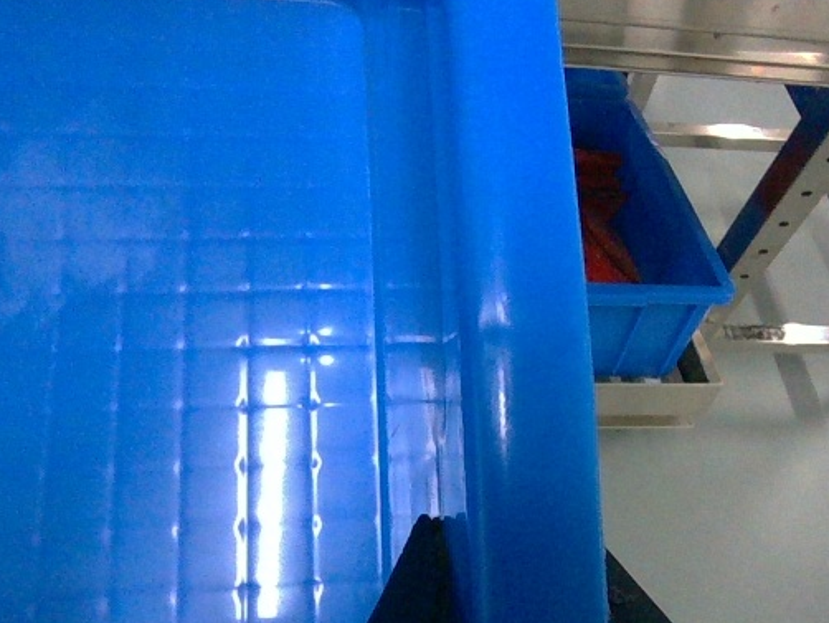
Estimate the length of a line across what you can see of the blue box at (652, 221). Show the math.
True size ~ 39.3 cm
Endpoints: (642, 119), (667, 372)
Apparent size = sqrt((667 - 642)**2 + (372 - 119)**2) = 254 px
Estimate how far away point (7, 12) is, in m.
0.25
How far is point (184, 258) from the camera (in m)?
0.24
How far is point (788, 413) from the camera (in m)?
1.12
